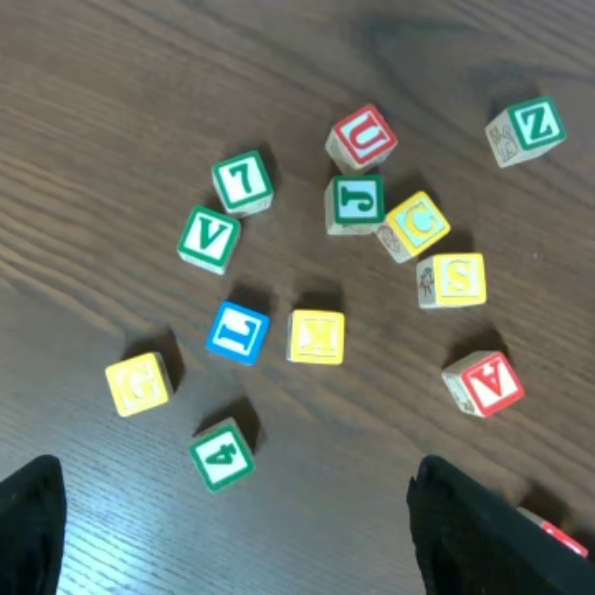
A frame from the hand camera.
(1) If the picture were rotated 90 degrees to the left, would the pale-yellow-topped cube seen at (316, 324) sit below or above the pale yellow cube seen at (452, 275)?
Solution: below
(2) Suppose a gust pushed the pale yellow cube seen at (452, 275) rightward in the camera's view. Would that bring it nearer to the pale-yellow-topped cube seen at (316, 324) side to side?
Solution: no
